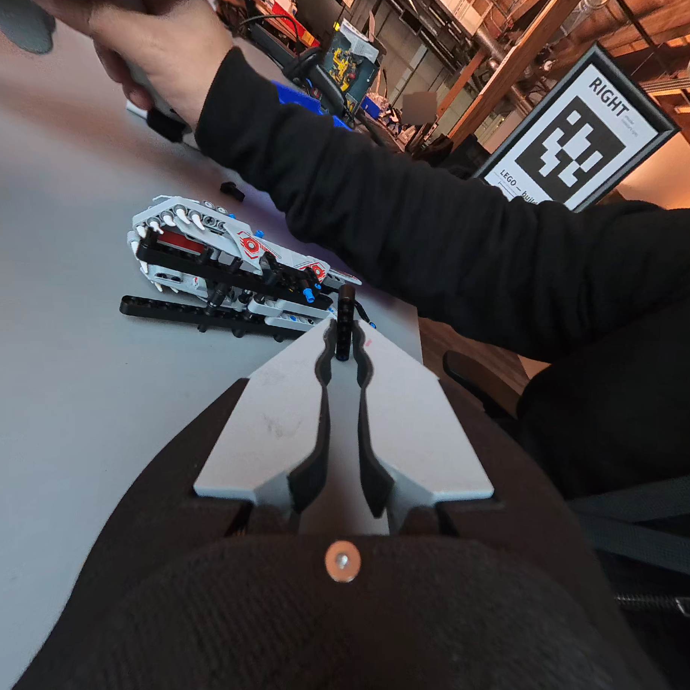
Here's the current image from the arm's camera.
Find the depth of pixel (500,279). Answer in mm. Looks like 295 millimeters.
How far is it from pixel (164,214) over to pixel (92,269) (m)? Best guess: 0.056 meters.
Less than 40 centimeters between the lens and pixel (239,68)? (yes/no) Yes.
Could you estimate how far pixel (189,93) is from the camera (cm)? Roughly 20.4 centimeters from the viewpoint.
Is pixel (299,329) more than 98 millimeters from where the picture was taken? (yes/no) Yes.
